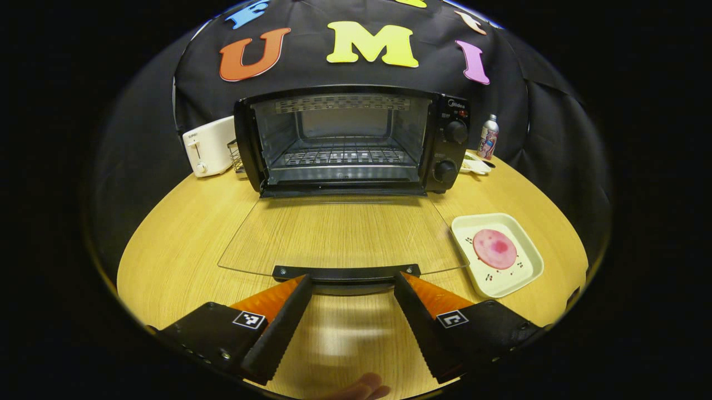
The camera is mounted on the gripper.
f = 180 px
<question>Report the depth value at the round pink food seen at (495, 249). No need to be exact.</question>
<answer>Its depth is about 185 mm.</answer>
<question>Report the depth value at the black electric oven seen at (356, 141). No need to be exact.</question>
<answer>Its depth is about 407 mm.</answer>
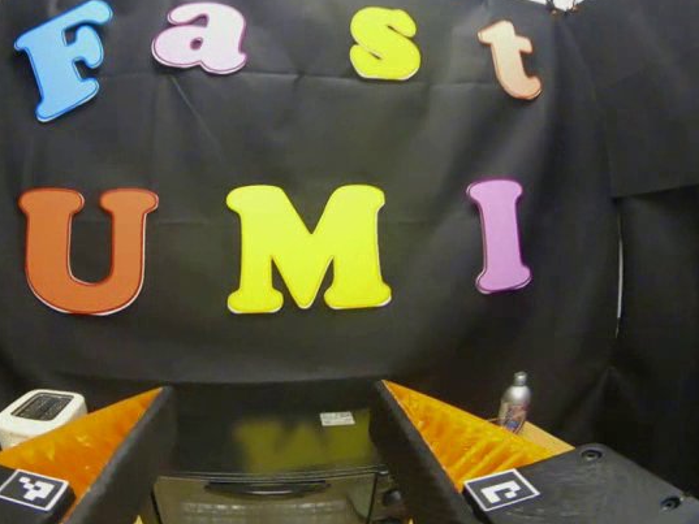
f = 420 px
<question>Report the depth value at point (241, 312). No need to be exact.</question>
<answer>Its depth is about 833 mm.</answer>
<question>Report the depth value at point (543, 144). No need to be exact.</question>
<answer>Its depth is about 1036 mm.</answer>
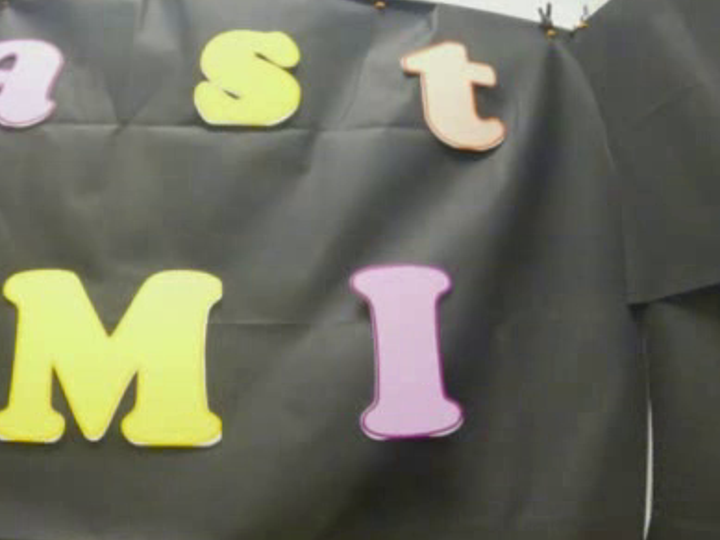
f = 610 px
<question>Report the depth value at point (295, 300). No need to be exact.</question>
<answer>Its depth is about 958 mm.</answer>
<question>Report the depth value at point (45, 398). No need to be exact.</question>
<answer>Its depth is about 792 mm.</answer>
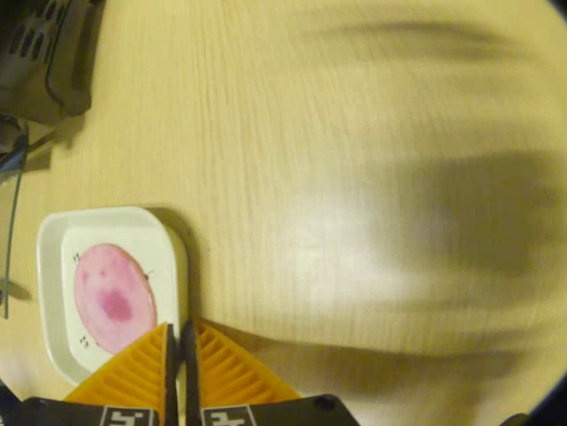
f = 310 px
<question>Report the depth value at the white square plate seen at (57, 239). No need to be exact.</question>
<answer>Its depth is about 181 mm.</answer>
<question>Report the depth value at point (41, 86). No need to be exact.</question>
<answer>Its depth is about 151 mm.</answer>
